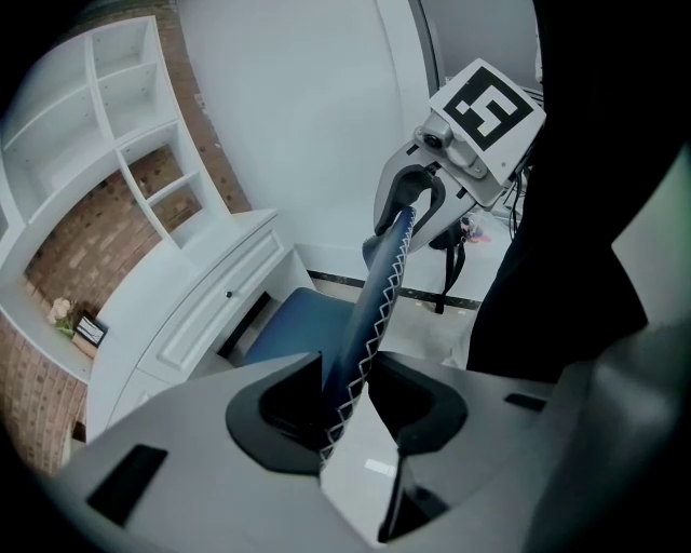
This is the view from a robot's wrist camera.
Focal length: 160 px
The z-distance from the camera to the white desk at x=205, y=312 is 36 cm.
The point at x=408, y=305 sits 101 cm from the camera.
Measured from the camera, the point at x=474, y=281 is 73 cm away.
In this photo, of the point at x=194, y=337 and the point at x=335, y=250, the one closer to the camera is the point at x=194, y=337.
Of the point at x=289, y=158 and the point at x=285, y=219, the one with the larger depth is the point at x=285, y=219.
